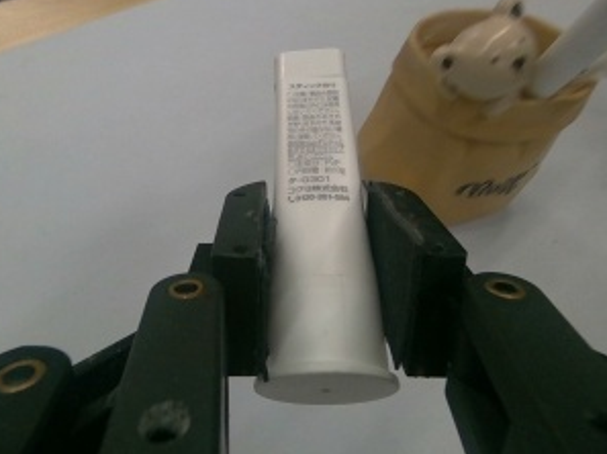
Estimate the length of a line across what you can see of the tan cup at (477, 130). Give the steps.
Actual size ≈ 7.6 cm
Opposite edges: (393, 73), (535, 170)
Size in the image = √((535 − 393)² + (170 − 73)²) = 172 px
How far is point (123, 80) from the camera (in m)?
0.276
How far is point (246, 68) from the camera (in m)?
0.291
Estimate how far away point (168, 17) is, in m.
0.324
